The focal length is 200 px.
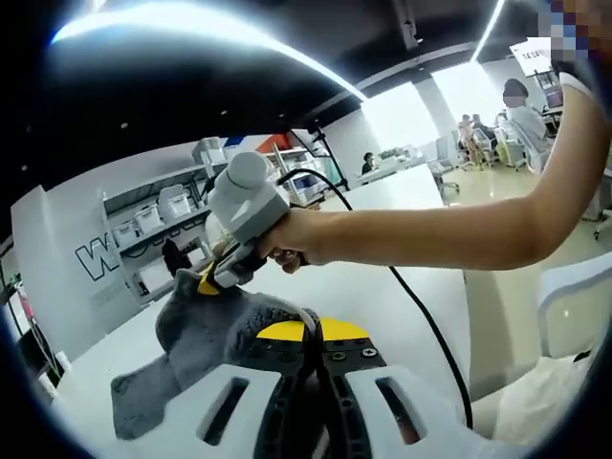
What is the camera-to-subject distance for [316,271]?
0.372 m

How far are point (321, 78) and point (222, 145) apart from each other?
235.0cm

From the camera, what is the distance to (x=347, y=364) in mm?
61

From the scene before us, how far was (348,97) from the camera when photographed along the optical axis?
4613 millimetres

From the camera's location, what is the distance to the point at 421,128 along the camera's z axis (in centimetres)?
423.0

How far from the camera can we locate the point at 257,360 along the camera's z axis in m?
0.063

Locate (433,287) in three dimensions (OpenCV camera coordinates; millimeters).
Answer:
(128, 60, 178)

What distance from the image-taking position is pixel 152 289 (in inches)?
62.31

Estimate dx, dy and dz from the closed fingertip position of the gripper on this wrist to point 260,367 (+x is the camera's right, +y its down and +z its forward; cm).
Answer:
(-1.5, -0.1, -6.5)

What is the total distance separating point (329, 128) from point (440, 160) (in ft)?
11.129

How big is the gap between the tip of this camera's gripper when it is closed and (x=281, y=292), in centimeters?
23.7

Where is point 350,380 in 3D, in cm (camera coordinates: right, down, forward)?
(1.3, 4.8, 5.1)

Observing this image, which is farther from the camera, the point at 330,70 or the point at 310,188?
the point at 310,188

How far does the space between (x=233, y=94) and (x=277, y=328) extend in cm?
333.8

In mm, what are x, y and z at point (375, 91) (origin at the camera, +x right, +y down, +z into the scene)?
(1746, -3716, 4365)

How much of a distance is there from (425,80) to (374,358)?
20.027 feet

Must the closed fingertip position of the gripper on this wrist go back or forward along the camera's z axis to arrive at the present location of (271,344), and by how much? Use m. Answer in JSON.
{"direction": "back", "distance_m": 0.049}

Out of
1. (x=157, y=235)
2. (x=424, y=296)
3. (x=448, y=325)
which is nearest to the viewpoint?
(x=448, y=325)

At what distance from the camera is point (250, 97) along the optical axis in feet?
8.926

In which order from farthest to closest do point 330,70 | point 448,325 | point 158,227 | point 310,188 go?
1. point 310,188
2. point 330,70
3. point 158,227
4. point 448,325

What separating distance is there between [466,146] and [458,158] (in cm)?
47.0

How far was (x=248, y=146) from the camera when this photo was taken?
391.1 centimetres

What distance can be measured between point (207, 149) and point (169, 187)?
87.7cm

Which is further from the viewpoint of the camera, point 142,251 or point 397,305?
point 142,251

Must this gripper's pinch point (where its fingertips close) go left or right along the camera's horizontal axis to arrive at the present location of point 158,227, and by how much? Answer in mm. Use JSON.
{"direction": "left", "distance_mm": 1579}

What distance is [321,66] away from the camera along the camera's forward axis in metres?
2.404
